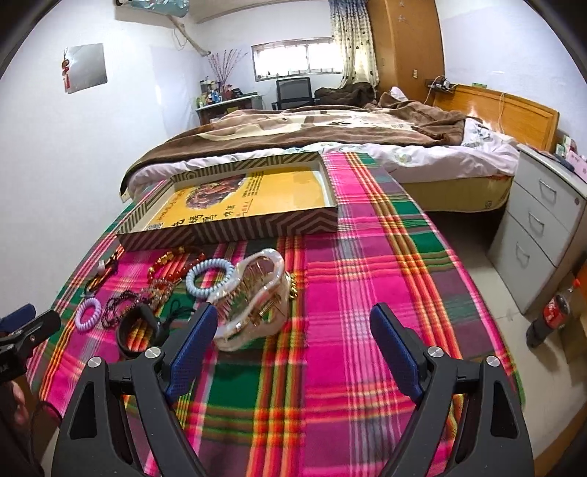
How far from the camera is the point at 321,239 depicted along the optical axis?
258 millimetres

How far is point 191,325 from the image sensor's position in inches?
3.40

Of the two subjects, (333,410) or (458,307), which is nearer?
(333,410)

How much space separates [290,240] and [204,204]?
0.19m

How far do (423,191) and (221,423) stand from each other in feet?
2.85

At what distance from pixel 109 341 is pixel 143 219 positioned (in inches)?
9.49

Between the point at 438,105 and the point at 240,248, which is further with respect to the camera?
the point at 438,105

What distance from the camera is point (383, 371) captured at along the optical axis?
13.3cm

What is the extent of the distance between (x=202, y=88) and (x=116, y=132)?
1.63 m

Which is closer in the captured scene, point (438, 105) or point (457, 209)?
point (457, 209)

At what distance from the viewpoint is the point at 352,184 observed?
1.193 ft

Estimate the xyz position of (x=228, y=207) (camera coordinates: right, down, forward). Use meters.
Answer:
(-0.098, -0.059, 0.336)

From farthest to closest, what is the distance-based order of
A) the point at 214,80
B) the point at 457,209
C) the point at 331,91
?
the point at 214,80
the point at 331,91
the point at 457,209

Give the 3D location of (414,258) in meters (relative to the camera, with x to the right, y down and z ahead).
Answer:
(0.130, 0.013, 0.214)

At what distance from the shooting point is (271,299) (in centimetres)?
16.6

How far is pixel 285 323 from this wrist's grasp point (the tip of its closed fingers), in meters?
0.06

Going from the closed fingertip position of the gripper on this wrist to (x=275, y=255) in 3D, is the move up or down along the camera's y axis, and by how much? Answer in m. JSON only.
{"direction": "up", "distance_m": 0.028}

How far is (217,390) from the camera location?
0.13m

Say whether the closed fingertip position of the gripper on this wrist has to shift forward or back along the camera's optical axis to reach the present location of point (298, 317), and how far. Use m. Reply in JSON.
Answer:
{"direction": "forward", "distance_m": 0.051}

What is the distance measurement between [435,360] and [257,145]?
34.80 inches

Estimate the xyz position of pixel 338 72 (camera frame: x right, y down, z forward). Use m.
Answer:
(0.587, -2.210, 2.208)

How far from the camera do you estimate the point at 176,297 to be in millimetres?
210

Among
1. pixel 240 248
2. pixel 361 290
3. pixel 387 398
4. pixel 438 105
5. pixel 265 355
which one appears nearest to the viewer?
pixel 387 398

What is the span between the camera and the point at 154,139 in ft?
5.30

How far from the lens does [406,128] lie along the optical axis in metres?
1.04

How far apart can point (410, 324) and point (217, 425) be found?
0.543 ft

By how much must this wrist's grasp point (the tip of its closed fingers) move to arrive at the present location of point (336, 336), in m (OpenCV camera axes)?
(0.033, 0.033, 0.033)
